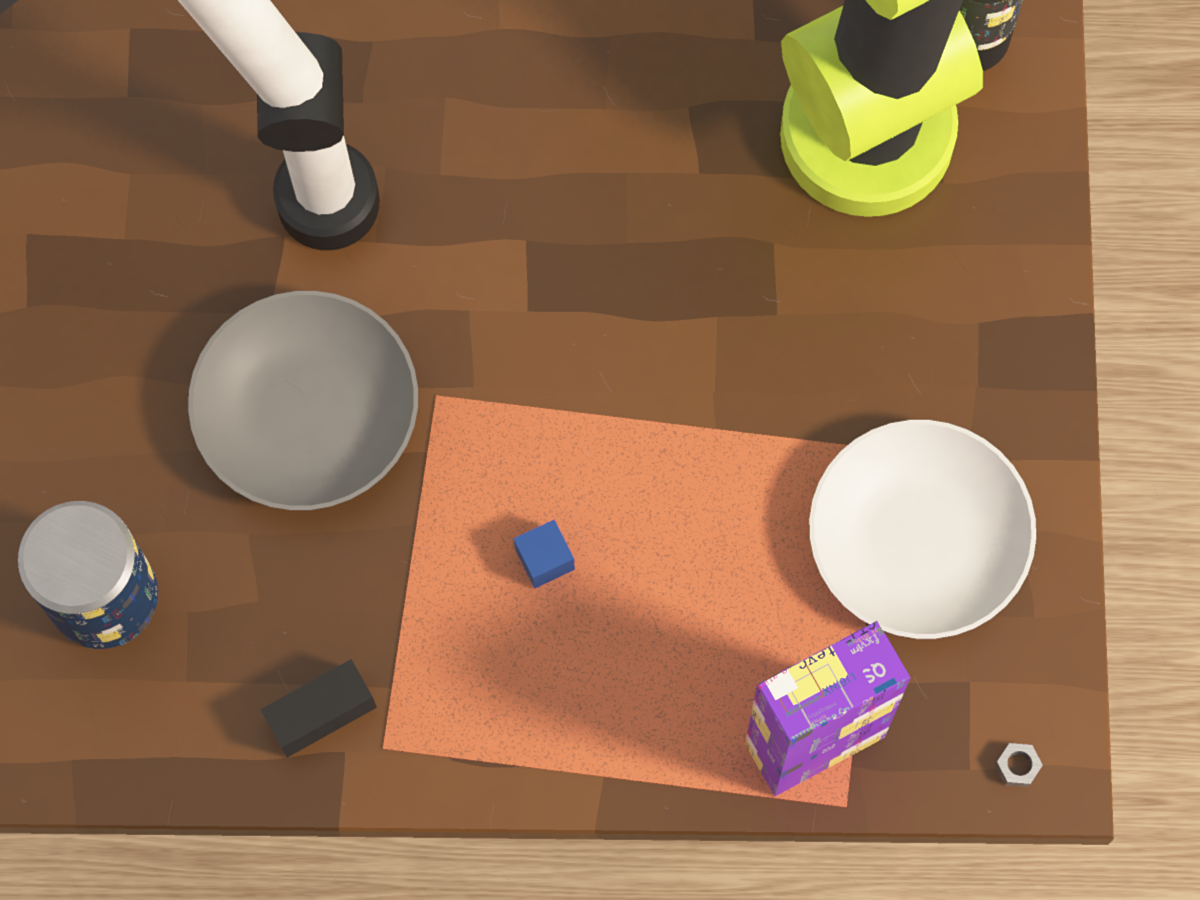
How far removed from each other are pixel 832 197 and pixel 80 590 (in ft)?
1.894

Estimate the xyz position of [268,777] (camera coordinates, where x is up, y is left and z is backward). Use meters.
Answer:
(-0.215, 0.218, -1.973)

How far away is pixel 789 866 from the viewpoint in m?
2.807

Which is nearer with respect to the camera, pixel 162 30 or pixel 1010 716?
pixel 1010 716

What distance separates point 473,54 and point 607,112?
10.4 centimetres

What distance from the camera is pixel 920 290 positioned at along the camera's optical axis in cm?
206.6

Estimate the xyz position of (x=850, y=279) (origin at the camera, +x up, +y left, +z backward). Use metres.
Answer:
(0.117, -0.173, -2.068)

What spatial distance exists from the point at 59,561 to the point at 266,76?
0.338 metres

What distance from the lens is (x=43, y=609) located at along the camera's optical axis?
1.925 meters

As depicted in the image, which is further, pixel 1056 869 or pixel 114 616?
pixel 1056 869

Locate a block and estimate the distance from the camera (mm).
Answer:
[319,708], 1951 mm

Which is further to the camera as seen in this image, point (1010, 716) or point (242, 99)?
point (242, 99)

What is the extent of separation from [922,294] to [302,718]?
514 mm

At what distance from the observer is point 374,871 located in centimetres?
280.9

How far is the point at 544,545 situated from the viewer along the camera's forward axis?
1.984 m

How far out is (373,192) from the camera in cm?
205.4

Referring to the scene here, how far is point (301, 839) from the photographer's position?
2.818m

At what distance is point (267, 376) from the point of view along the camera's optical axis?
2.047m

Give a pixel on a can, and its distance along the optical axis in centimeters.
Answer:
[88, 574], 189.9 centimeters
